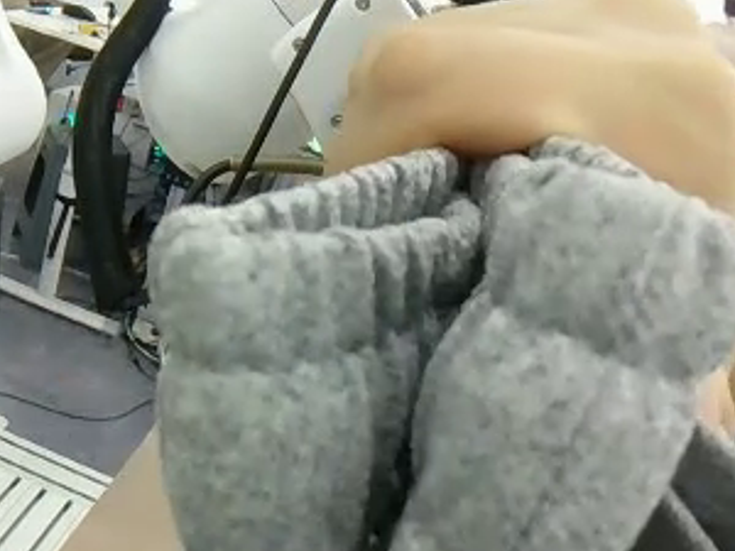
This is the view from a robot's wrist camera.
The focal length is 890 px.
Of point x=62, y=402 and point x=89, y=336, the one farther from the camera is point x=89, y=336.
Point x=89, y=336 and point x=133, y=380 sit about 0.24 meters from each other.
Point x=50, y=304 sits 2.55 meters from the camera.
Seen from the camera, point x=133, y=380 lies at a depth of 2.40 meters.
